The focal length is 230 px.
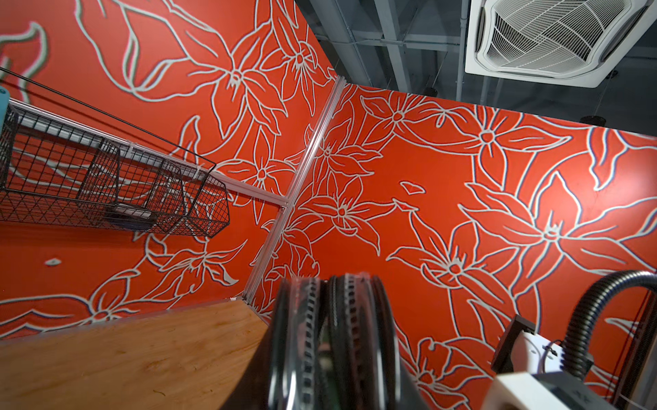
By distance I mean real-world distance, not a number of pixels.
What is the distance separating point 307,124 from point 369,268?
571 millimetres

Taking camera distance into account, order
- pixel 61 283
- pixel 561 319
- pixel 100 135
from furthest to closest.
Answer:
pixel 561 319, pixel 61 283, pixel 100 135

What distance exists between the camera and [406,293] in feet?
2.373

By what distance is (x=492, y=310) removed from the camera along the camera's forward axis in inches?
24.50

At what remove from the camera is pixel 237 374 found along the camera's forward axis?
573 millimetres

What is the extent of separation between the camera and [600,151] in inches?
23.39

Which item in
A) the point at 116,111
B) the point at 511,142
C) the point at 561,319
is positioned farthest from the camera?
the point at 511,142

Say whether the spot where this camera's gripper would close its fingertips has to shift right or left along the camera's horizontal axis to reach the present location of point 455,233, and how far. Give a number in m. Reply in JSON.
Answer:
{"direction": "right", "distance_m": 0.373}

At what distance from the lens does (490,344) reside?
2.002 ft

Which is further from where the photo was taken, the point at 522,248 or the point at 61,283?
the point at 522,248

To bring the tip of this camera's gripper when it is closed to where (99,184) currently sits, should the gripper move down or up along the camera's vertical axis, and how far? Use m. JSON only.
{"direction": "up", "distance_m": 0.075}

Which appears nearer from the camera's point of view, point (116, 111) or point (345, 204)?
point (116, 111)

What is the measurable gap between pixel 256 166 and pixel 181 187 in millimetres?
270

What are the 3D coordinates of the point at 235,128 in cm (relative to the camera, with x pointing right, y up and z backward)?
(-28.6, 19.3, -67.9)

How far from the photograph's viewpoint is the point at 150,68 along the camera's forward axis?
18.55 inches

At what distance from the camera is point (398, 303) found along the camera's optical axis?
727 millimetres

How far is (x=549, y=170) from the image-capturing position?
0.631 meters

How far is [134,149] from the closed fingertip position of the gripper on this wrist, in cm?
57.6

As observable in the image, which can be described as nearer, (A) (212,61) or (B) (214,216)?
(A) (212,61)

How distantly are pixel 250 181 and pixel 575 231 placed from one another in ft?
3.049

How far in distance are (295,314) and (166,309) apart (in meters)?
0.836

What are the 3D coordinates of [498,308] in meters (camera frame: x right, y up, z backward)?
(0.445, -0.277, -0.618)

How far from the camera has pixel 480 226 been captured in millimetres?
674

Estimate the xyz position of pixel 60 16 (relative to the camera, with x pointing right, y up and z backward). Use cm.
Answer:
(-41.9, 26.1, -35.3)

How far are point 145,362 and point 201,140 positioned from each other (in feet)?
1.617

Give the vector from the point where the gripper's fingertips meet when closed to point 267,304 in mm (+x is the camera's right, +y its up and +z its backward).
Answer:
(-263, -354, -839)

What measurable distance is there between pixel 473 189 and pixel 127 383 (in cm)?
93.9
